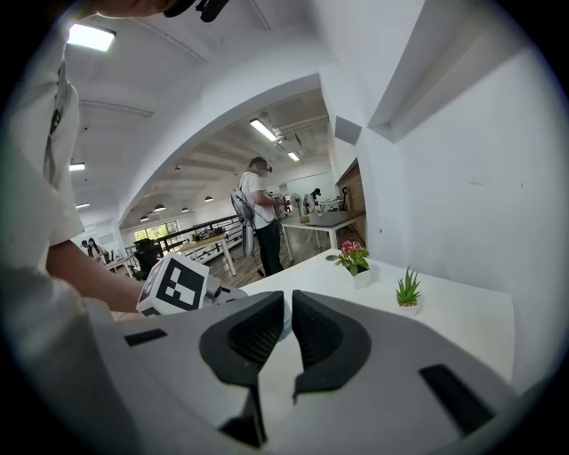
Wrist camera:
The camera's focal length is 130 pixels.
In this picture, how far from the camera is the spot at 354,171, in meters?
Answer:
2.082 m
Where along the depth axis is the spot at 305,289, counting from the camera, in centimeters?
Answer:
46.8 cm
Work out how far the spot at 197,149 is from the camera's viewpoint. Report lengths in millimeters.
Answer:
3046 mm
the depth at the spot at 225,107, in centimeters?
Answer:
104.8 cm
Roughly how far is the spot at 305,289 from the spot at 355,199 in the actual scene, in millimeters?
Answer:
2464 mm
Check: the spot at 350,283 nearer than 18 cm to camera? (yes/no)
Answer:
No
